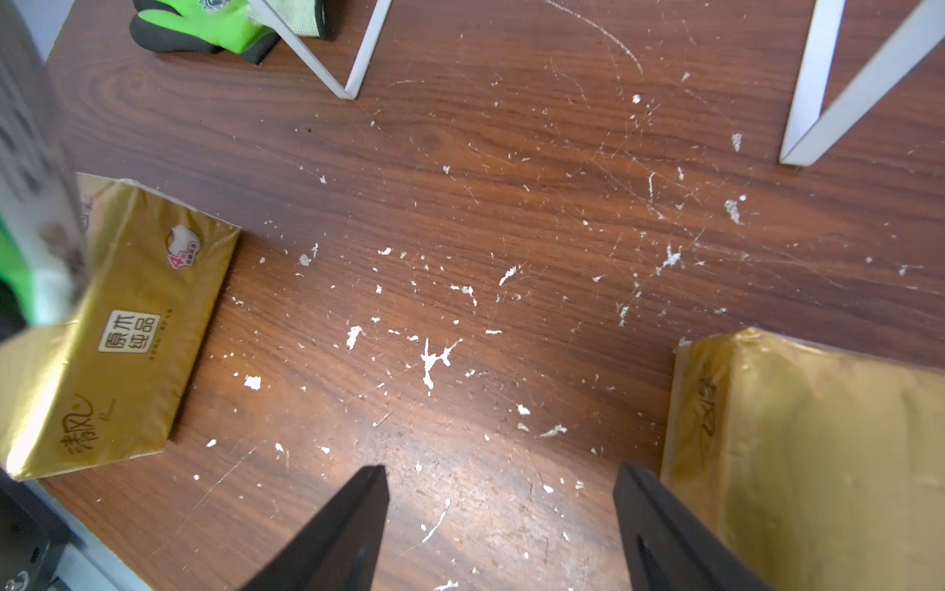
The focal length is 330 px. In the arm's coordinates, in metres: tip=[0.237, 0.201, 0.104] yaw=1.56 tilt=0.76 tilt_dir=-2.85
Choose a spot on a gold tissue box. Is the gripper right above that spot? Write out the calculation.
Gold tissue box: pixel (96, 374)
Going straight down, the gripper lands at: (542, 443)
Offset right in the image ≈ -0.253 m
Offset up in the image ≈ 0.032 m
Image right, in the arm's axes = (cos(yaw), sin(yaw)) = (cos(1.56), sin(1.56)) = (0.011, 1.000)
Image up, in the arm's axes = (-sin(yaw), cos(yaw)) = (-1.000, 0.011)
Move = offset right × image right + offset up × image up = -0.253 × (0.011, 1.000) + 0.032 × (-1.000, 0.011) = (-0.035, -0.253) m
New position = tip + move = (0.237, 0.201) + (-0.035, -0.253) = (0.202, -0.052) m
Distance to move = √((-0.035)² + (-0.253)²) = 0.255 m
Lined up (within 0.02 m)? 0.255 ≥ 0.02, so no
